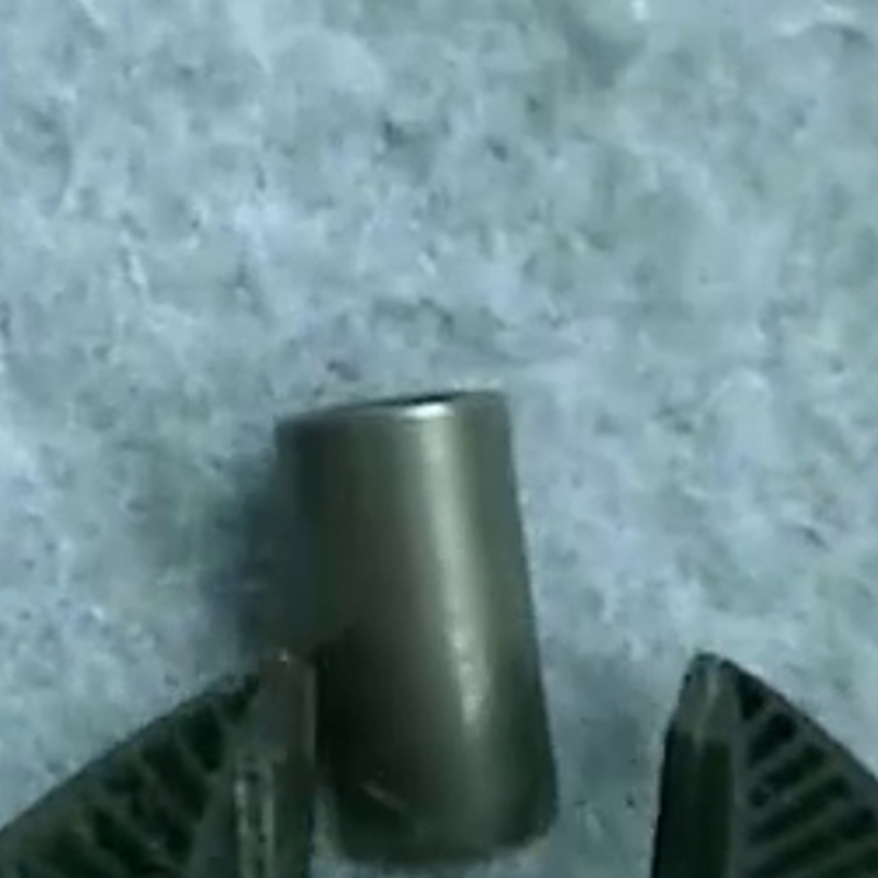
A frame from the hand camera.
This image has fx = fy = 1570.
Measured end to end, the dark sleeve is approximately 3.4 cm.
Measured across, the dark sleeve comes to 1.7 cm.
Relative to the camera, the dark sleeve sits at a depth of 11.1 cm.
